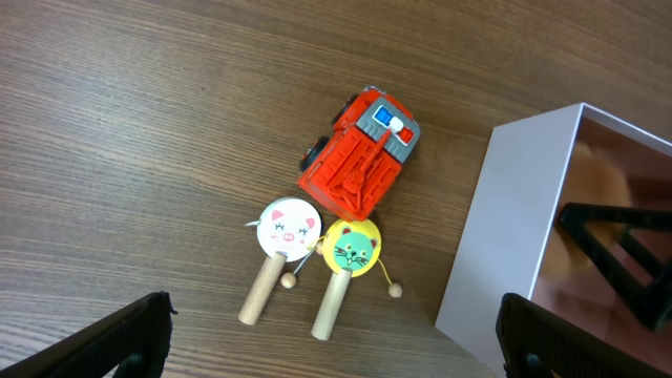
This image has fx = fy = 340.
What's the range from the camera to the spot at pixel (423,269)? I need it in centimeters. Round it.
~30 cm
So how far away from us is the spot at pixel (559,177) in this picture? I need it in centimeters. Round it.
~22 cm
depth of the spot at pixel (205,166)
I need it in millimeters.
~262 mm
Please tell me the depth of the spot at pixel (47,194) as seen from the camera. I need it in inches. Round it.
~9 in
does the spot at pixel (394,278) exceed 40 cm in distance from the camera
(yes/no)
no
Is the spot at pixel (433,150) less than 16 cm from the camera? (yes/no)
no
